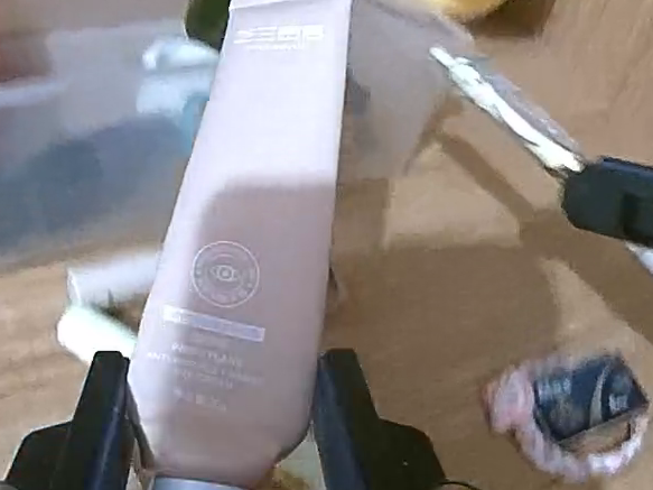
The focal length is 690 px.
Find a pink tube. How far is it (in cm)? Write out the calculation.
Position in the image: (249, 236)
Opposite edges: (153, 284), (325, 310)
Apparent span = √((325 - 153)² + (310 - 284)²) = 174 px
Physical span ≈ 3.2 cm
Distance = focal length × physical span / apparent span = 690 × 3.2 / 174 = 12.7 cm
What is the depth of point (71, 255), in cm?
24.0
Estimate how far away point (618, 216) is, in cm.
16.8
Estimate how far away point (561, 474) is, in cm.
20.2
